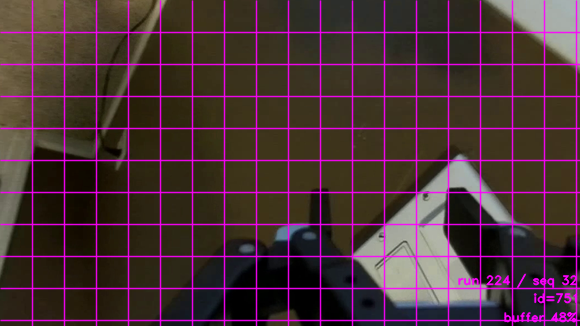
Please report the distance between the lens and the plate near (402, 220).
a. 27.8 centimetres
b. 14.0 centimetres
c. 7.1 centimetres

a. 27.8 centimetres

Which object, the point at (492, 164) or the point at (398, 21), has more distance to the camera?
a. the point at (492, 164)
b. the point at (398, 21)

b. the point at (398, 21)

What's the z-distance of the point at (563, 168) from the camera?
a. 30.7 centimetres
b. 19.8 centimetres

b. 19.8 centimetres

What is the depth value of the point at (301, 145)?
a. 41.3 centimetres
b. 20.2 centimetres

a. 41.3 centimetres

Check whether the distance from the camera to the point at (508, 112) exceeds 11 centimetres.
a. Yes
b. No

a. Yes

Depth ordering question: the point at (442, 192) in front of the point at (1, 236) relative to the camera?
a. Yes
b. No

a. Yes

